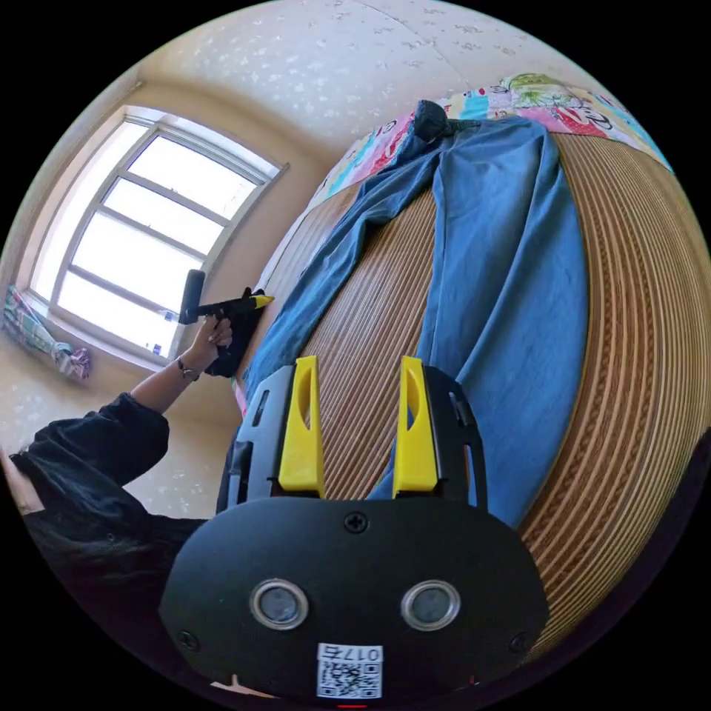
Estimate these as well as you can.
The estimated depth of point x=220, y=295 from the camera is 123 cm.
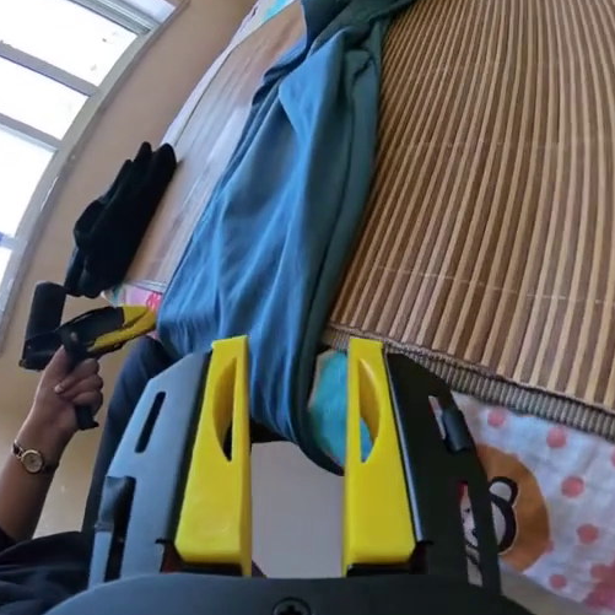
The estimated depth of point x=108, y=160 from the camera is 128 cm.
